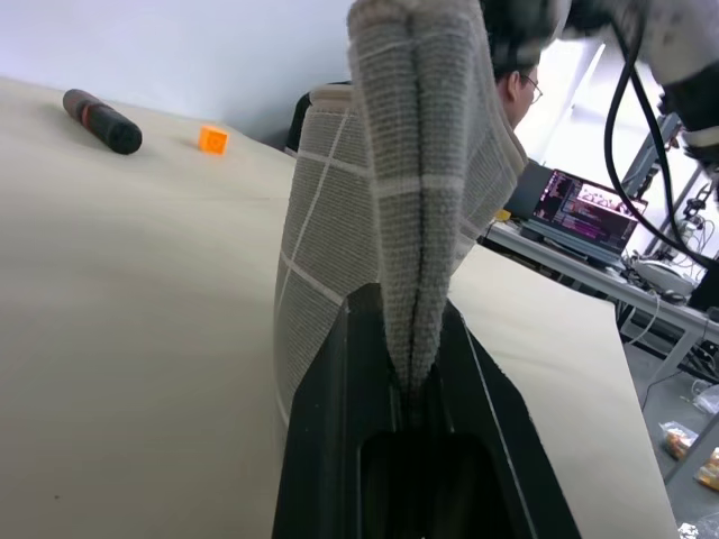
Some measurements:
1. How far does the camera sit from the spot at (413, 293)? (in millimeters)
63 millimeters
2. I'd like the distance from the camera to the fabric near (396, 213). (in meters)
0.063 meters
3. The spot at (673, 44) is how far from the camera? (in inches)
11.8 inches
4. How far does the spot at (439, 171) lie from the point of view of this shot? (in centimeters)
6.2 centimeters
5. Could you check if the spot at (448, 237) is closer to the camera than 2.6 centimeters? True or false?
false
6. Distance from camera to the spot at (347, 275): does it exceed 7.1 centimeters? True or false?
true
